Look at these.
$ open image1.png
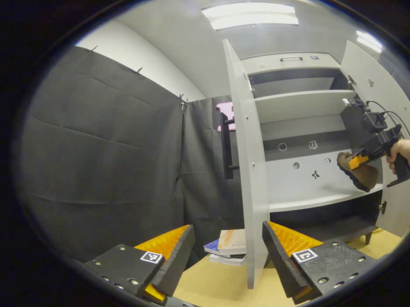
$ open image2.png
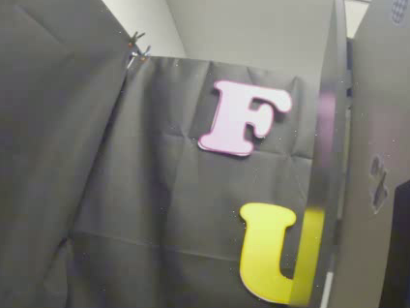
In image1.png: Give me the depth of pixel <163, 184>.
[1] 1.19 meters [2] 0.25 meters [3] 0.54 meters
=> [1] 1.19 meters
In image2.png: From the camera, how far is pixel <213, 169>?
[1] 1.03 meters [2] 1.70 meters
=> [1] 1.03 meters
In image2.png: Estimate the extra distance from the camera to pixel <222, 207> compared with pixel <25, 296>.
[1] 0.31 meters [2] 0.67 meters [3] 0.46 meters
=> [1] 0.31 meters
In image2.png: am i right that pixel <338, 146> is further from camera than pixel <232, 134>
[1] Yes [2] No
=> [2] No
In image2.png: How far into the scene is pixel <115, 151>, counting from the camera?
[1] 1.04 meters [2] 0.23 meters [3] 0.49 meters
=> [1] 1.04 meters
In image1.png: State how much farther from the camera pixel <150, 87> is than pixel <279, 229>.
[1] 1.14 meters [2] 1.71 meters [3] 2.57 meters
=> [1] 1.14 meters
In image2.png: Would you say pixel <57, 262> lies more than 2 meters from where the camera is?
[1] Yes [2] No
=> [2] No
